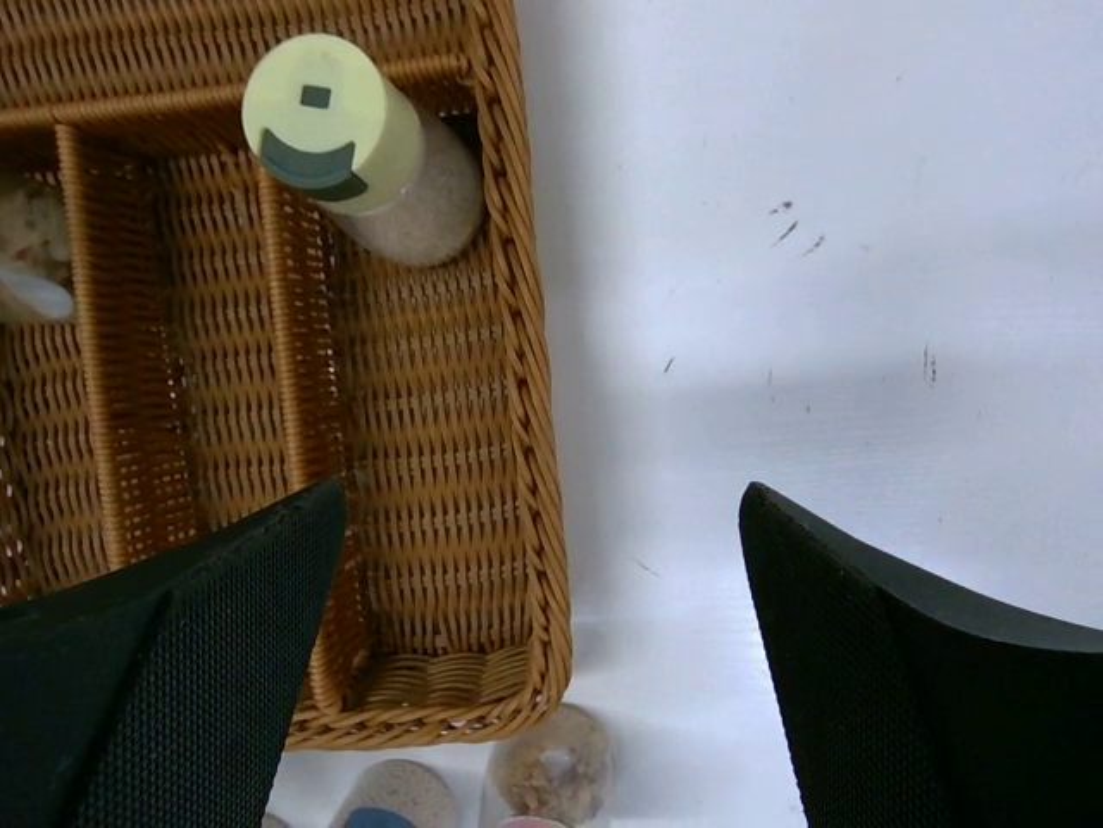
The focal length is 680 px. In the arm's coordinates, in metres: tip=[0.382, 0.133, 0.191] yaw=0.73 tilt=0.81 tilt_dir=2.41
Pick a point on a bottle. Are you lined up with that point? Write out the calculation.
Bottle: pixel (331, 128)
Going straight down, the gripper lands at: (598, 427)
Error right in the image ≈ -0.073 m
Error up in the image ≈ 0.101 m
Image right, in the arm's axes = (cos(yaw), sin(yaw)) = (cos(0.73), sin(0.73)) = (0.745, 0.667)
Image up, in the arm's axes = (-sin(yaw), cos(yaw)) = (-0.667, 0.745)
Move = error right × image right + error up × image up = -0.073 × (0.745, 0.667) + 0.101 × (-0.667, 0.745) = (-0.122, 0.027) m
Target = tip + move = (0.382, 0.133) + (-0.122, 0.027) = (0.260, 0.160) m
Length of the move = √((-0.122)² + 0.027²) = 0.125 m
Lined up (within 0.02 m)? 0.125 ≥ 0.02, so no
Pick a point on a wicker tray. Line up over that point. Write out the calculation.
Wicker tray: pixel (243, 357)
Going straight down, the gripper lands at: (598, 427)
Error right in the image ≈ -0.170 m
Error up in the image ≈ 0.032 m
Image right, in the arm's axes = (cos(yaw), sin(yaw)) = (cos(0.73), sin(0.73)) = (0.745, 0.667)
Image up, in the arm's axes = (-sin(yaw), cos(yaw)) = (-0.667, 0.745)
Move = error right × image right + error up × image up = -0.170 × (0.745, 0.667) + 0.032 × (-0.667, 0.745) = (-0.148, -0.090) m
Target = tip + move = (0.382, 0.133) + (-0.148, -0.090) = (0.234, 0.043) m
Length of the move = √((-0.148)² + (-0.090)²) = 0.173 m
Lined up before moving (within 0.02 m)? 0.173 ≥ 0.02, so no
